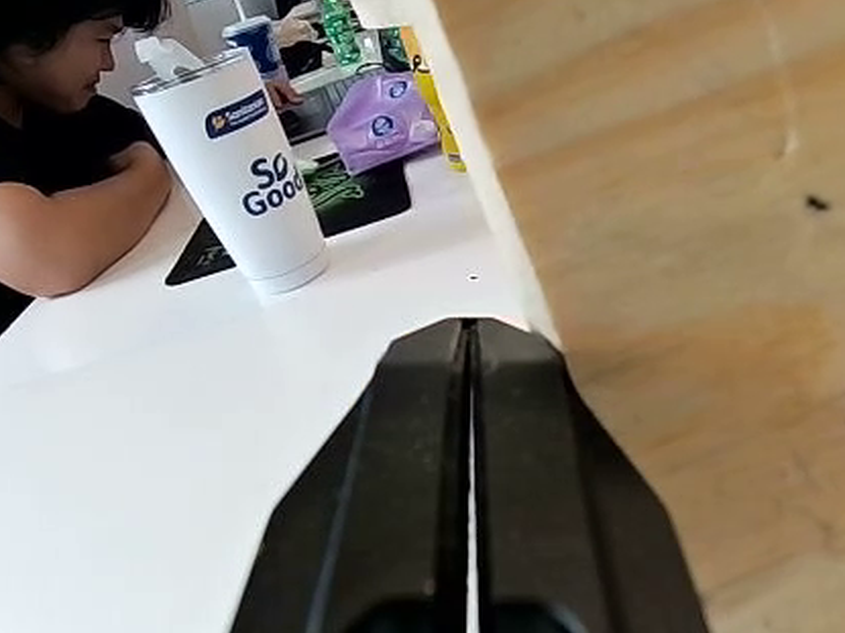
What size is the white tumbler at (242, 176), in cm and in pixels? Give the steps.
Real size ≈ 16.9 cm
Edge pixels: (189, 69), (297, 286)
Size in the image = √((297 − 189)² + (286 − 69)²) = 242 px
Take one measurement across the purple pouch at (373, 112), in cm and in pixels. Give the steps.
Real size ≈ 9.4 cm
Edge pixels: (359, 80), (395, 159)
Size in the image = √((395 − 359)² + (159 − 80)²) = 87 px
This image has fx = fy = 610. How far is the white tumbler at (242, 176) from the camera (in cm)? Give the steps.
Distance from the camera = focal length × real size / size in the image = 610 × 16.9 / 242 = 42.6 cm
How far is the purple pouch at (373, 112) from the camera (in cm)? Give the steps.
Distance from the camera = focal length × real size / size in the image = 610 × 9.4 / 87 = 65.9 cm
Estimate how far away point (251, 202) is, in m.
0.446
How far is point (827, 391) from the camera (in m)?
0.088
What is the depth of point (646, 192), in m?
0.077
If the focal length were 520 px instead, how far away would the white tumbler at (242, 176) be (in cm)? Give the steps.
Distance from the camera = focal length × real size / size in the image = 520 × 16.9 / 242 = 36.3 cm
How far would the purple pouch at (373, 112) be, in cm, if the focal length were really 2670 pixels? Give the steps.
Distance from the camera = focal length × real size / size in the image = 2670 × 9.4 / 87 = 288.5 cm
